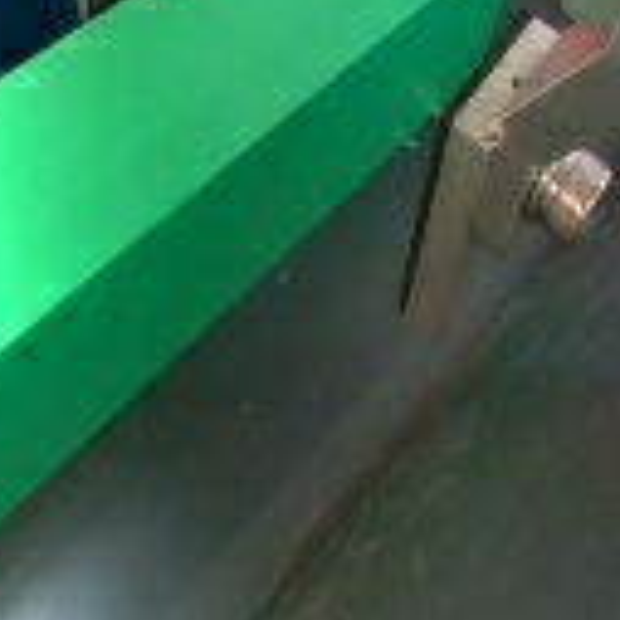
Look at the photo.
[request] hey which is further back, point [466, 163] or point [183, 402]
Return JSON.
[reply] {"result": "point [183, 402]"}
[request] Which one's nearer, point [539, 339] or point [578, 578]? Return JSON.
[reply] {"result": "point [578, 578]"}
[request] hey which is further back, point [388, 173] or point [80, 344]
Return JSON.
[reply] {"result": "point [388, 173]"}
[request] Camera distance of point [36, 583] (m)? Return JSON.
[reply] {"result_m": 0.130}
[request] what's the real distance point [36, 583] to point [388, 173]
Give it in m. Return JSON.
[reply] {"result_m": 0.108}
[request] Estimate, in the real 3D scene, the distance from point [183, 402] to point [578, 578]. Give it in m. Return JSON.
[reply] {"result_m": 0.076}
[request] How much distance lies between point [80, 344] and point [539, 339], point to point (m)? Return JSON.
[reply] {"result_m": 0.087}
